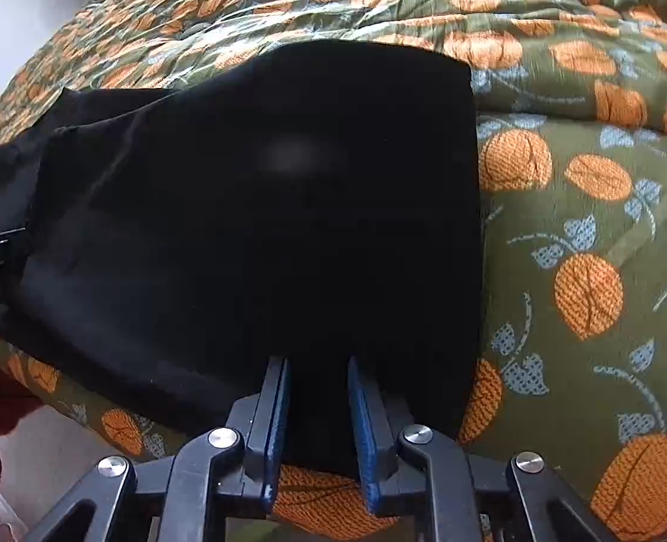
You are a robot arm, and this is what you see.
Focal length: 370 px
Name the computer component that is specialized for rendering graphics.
The GPU (graphics processing unit)
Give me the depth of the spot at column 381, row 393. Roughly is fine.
Estimated at 10 centimeters.
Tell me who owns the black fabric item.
I can't tell who owns it from the photo.
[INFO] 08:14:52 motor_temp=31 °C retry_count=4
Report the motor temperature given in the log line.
31 °C
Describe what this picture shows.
A gripper reaches toward a piece of folded black fabric lying on a green cloth patterned with orange round shapes and blue-grey leaves.
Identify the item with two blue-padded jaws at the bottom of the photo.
It is a gripper, with two dark arms and blue pads on its inner faces.
